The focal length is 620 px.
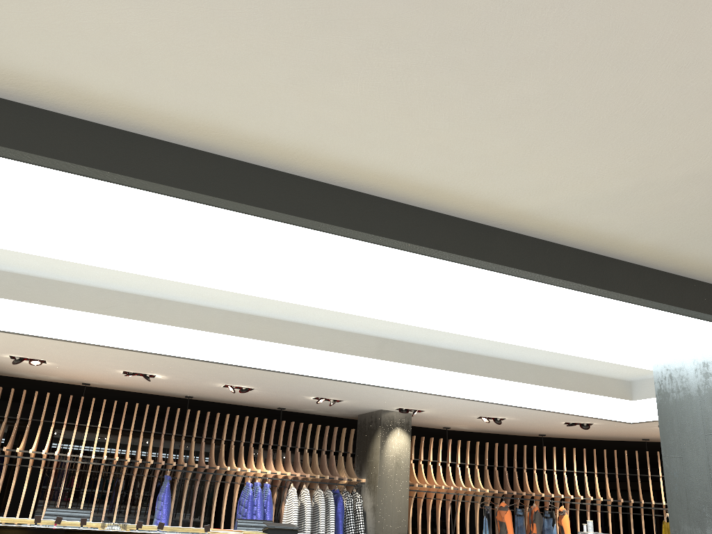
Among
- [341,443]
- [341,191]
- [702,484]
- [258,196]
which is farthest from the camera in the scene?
[341,443]

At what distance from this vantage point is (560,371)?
723 centimetres

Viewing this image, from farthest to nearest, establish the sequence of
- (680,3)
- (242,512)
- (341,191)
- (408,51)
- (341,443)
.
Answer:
(341,443) → (242,512) → (341,191) → (408,51) → (680,3)

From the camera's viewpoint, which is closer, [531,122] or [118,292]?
[531,122]

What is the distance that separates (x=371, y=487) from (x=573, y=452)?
4.57 metres

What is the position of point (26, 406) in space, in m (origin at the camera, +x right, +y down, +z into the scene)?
(-8.56, 3.89, 15.99)

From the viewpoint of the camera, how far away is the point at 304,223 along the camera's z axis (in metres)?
3.33

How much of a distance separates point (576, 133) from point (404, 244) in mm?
1126

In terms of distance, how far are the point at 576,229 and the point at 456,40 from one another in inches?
72.3

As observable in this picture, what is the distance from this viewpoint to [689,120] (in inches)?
104

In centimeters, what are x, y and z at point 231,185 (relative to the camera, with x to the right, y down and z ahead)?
(-64, -36, 316)

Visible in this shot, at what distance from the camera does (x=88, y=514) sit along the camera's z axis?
6.99 meters

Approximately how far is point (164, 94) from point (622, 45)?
189 centimetres

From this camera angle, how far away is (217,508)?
57.0ft

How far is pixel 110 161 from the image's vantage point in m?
2.96

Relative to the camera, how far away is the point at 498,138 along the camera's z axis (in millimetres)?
2864

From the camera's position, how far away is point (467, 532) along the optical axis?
12433 millimetres

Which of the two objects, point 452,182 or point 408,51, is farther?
point 452,182

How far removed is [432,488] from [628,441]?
530 cm

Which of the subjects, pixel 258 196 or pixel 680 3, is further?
pixel 258 196

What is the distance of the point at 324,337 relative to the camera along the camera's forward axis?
6.20m

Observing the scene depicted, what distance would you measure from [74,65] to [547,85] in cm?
196

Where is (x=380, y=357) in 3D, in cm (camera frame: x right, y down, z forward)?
(26, 105, 637)
